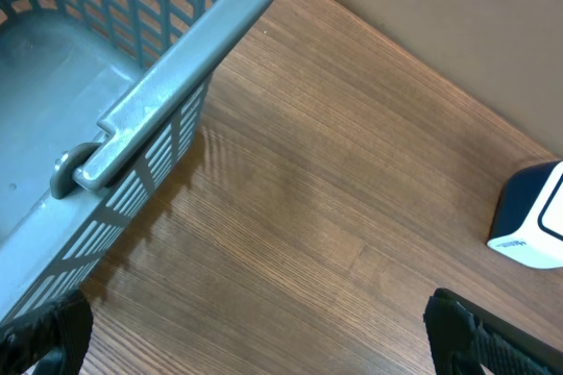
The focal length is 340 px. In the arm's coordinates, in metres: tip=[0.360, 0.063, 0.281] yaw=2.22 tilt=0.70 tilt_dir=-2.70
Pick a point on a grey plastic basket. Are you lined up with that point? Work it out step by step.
Grey plastic basket: at (41, 78)
Where the gripper would land if lowered straight down: (211, 277)
Gap right in the picture ≈ -0.192 m
Gap up in the picture ≈ 0.205 m
Picture right, in the arm's axes = (cos(yaw), sin(yaw)) = (cos(2.22), sin(2.22)) = (-0.605, 0.797)
Picture up, in the arm's axes = (-sin(yaw), cos(yaw)) = (-0.797, -0.605)
Move = gap right · picture right + gap up · picture up = -0.192 · (-0.605, 0.797) + 0.205 · (-0.797, -0.605) = (-0.047, -0.277) m
Goal = tip + move = (0.360, 0.063) + (-0.047, -0.277) = (0.313, -0.214) m
Length of the move = √((-0.047)² + (-0.277)²) = 0.281 m
Lined up (within 0.02 m)? 0.281 ≥ 0.02, so no
